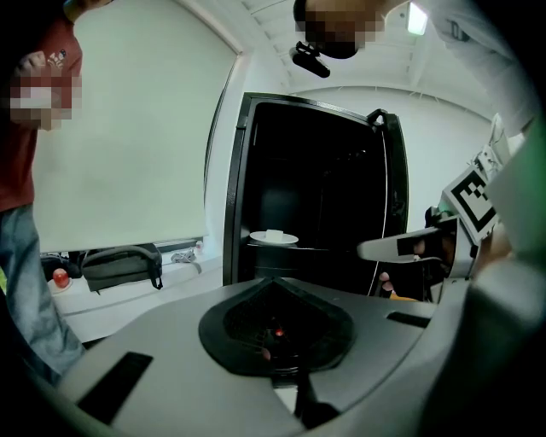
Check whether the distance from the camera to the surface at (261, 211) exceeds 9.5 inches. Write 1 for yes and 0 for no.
1
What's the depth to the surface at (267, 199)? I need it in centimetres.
55.8 centimetres.
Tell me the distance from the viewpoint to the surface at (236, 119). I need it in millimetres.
833 millimetres.
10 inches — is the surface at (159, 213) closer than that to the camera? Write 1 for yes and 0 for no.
0
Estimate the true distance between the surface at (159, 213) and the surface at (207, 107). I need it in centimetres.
88.9 centimetres.
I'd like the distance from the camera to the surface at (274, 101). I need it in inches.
9.3 inches.
